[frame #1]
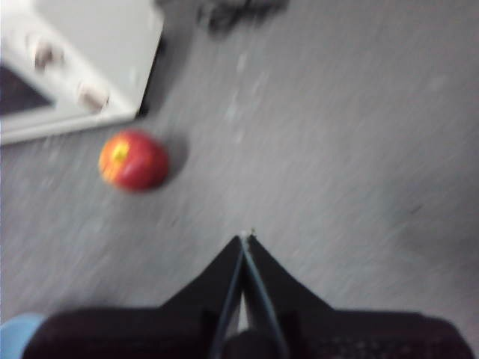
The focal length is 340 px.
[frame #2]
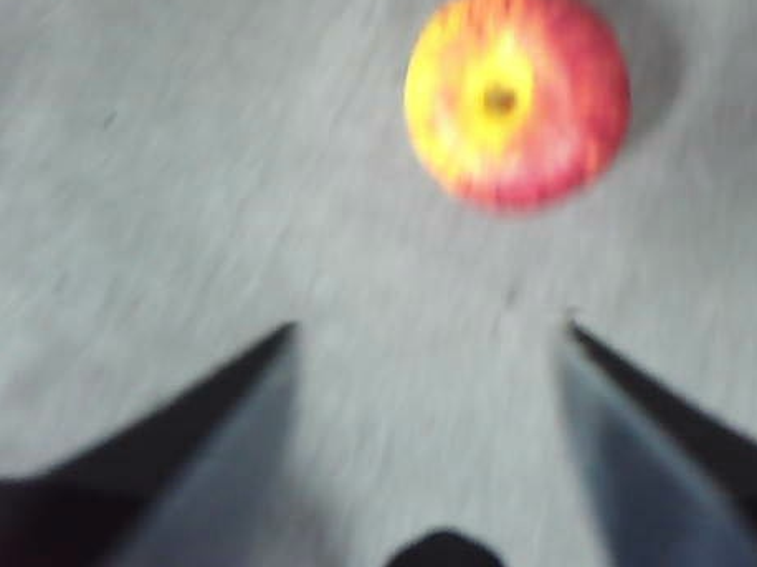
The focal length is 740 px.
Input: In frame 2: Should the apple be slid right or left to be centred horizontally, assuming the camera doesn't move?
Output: left
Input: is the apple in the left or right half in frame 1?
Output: left
